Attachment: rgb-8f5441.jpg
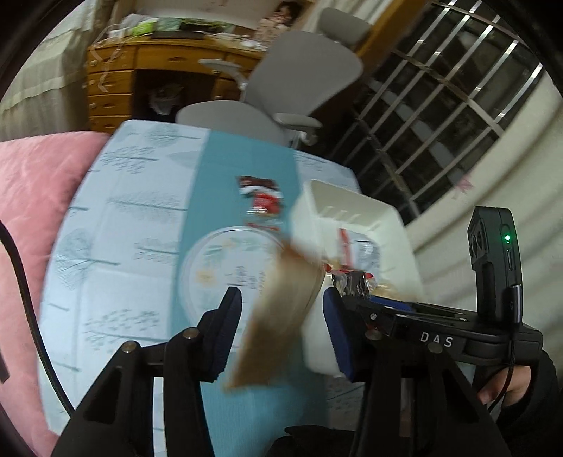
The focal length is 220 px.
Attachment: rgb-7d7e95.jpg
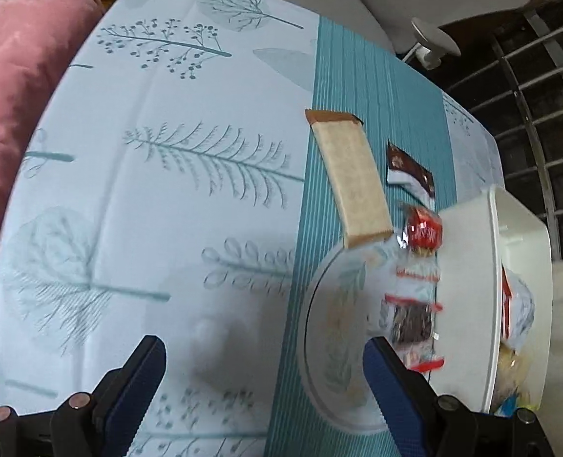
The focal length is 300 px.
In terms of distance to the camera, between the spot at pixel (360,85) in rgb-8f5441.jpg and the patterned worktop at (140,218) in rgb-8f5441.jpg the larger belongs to the spot at pixel (360,85) in rgb-8f5441.jpg.
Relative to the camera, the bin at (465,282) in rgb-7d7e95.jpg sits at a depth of 26 cm.
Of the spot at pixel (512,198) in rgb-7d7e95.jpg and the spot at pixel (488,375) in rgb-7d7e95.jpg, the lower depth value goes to the spot at pixel (488,375) in rgb-7d7e95.jpg.
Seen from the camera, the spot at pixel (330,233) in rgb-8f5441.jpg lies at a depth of 44 cm.
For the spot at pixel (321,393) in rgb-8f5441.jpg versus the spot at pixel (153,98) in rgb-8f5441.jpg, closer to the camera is the spot at pixel (321,393) in rgb-8f5441.jpg.
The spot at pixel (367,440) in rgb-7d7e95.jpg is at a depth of 23 cm.
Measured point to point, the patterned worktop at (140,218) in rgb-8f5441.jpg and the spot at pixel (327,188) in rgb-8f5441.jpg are 33 cm apart.
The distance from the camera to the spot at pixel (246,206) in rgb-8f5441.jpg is 39 cm.
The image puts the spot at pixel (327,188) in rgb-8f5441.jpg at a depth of 38 cm.
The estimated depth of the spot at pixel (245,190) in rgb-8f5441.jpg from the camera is 39 cm.
